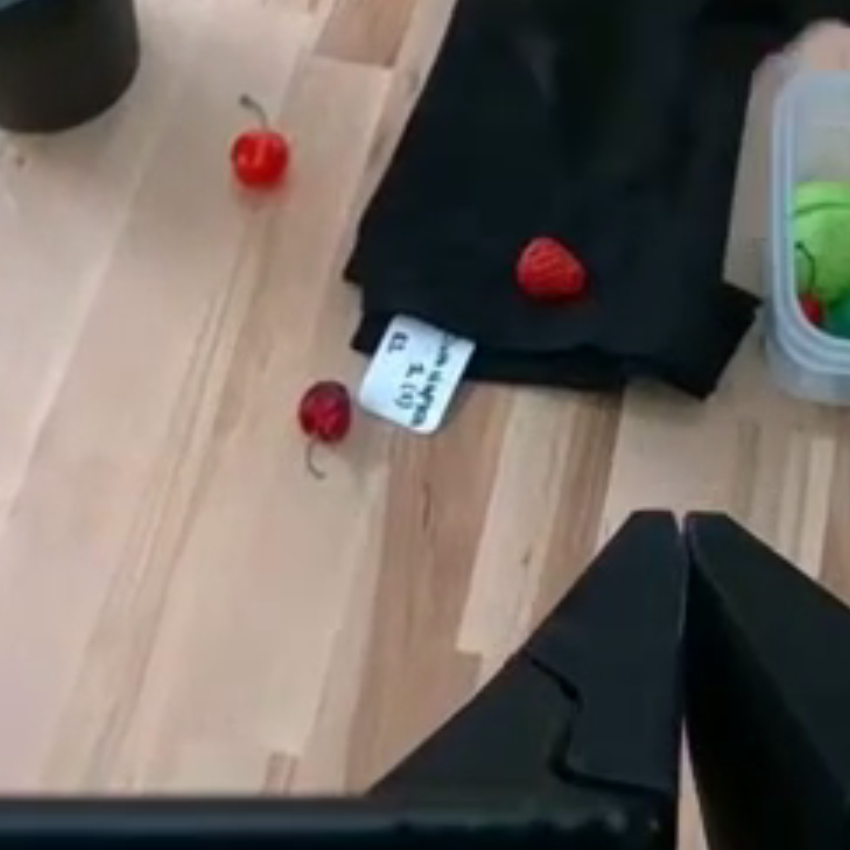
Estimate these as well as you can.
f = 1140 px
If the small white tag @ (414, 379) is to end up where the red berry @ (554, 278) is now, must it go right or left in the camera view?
Right
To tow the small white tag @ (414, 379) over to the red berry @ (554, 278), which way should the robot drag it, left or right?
Right
